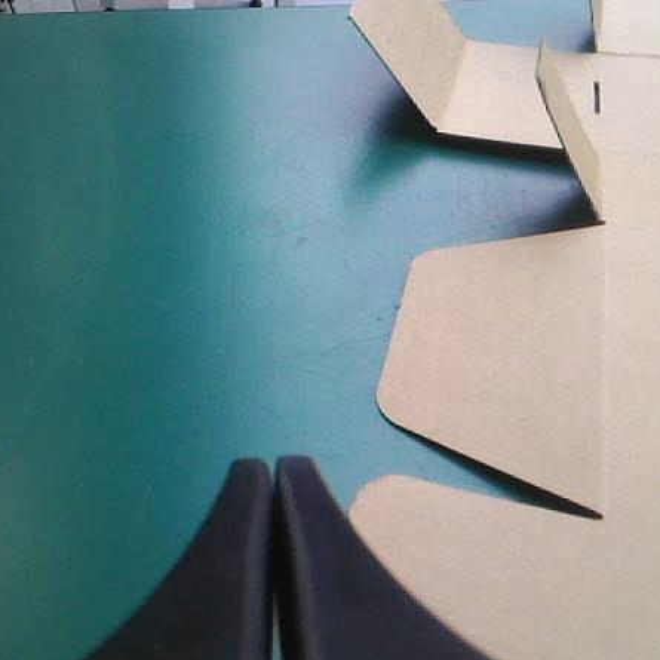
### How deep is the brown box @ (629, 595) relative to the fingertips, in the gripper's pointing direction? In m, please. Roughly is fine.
0.11 metres from the fingertips.

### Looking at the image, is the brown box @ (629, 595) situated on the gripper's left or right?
Easy: right.

